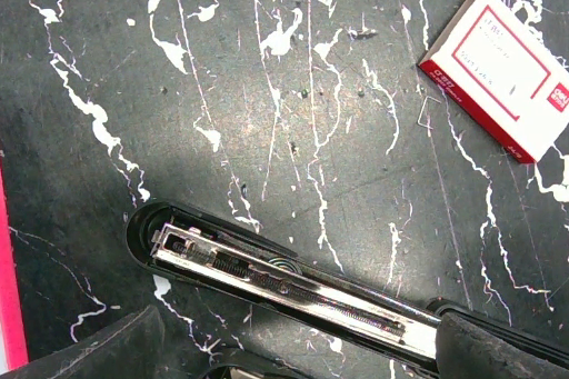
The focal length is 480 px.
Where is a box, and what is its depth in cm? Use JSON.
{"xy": [496, 69], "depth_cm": 20.2}
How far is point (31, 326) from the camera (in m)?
0.19
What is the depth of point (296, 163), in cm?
20.2
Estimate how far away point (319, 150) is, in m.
0.20
